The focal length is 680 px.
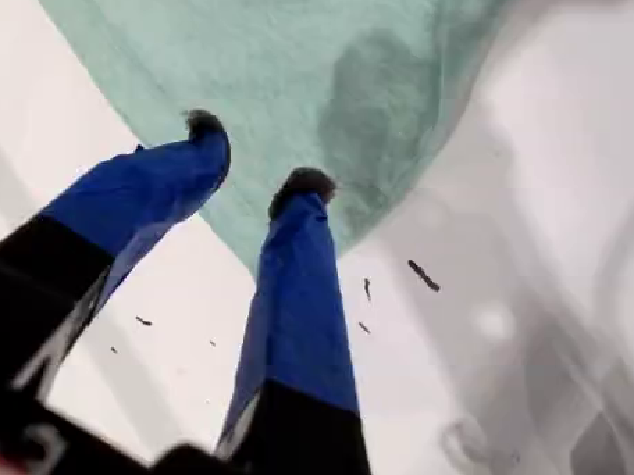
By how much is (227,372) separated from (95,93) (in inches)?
5.95

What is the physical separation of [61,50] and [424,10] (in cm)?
19.6

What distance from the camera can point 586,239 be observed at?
8.79 inches

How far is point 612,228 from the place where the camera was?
0.718 feet

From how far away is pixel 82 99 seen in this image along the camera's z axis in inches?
13.20

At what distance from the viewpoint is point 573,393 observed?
0.775 ft

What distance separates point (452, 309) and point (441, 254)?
0.067ft

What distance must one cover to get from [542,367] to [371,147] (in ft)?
0.319

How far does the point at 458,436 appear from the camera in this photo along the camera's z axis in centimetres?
26.2

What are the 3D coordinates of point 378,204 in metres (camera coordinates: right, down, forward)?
(0.023, -0.012, 0.255)

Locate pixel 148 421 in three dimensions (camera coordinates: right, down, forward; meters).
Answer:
(-0.089, 0.097, 0.357)

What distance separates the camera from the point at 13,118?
0.367 meters

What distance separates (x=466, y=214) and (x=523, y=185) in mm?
22

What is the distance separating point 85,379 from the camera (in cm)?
37.5

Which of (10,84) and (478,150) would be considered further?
(10,84)

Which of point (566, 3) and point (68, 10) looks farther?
point (68, 10)

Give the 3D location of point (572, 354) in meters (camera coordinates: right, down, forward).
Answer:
(0.084, 0.039, 0.234)

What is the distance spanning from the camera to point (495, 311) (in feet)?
0.798

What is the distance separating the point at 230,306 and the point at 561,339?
145mm

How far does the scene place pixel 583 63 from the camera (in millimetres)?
212

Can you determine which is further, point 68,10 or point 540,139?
point 68,10
